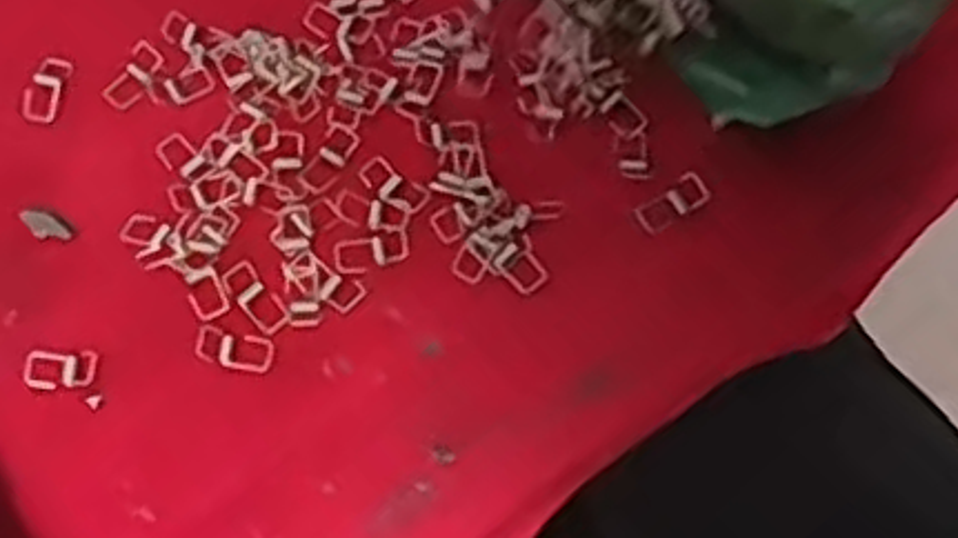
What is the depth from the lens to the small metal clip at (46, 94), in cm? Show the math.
Edge pixels: (55, 57), (34, 123)
Actual size across the view ≈ 2.4 cm
Apparent size = √((55 − 34)² + (123 − 57)²) = 69 px
Focal length ≈ 1240 px
Depth = focal length × actual size ÷ apparent size = 1240 × 2.4 ÷ 69 = 43.1 cm
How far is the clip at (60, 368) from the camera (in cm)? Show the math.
Edge pixels: (22, 369), (97, 372)
Actual size across the view ≈ 2.3 cm
Apparent size = √((97 − 22)² + (372 − 369)²) = 75 px
Depth = focal length × actual size ÷ apparent size = 1240 × 2.3 ÷ 75 = 38.0 cm
